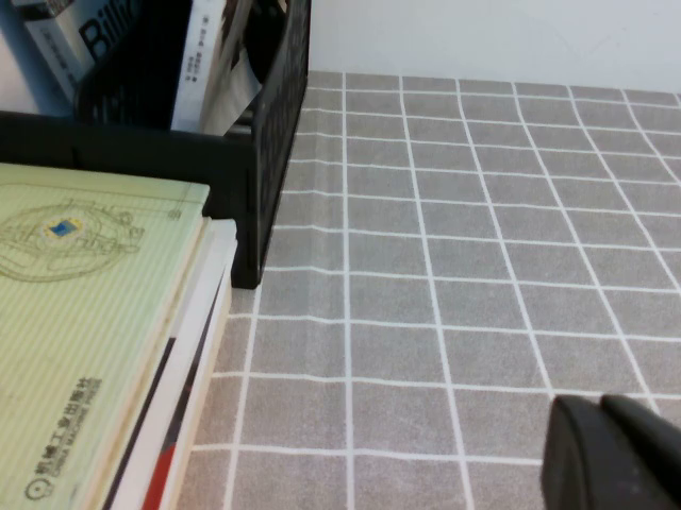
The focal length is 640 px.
**Could you estimate how far the white-and-red book at <186, 404> is from the camera?**
250 millimeters.

**In this picture, how far from the camera is the spot at <362, 141>?**
Estimated at 481 millimeters.

**Depth reading at the spot at <302, 475>?**
It's about 275 millimeters away.

**How far away does the spot at <653, 391> sit from the point where this was shot?**
Depth: 330 millimeters.

**Now find how far the spot at <621, 232> is from the white-and-red book at <186, 404>.**
About 313 millimeters, straight-line.

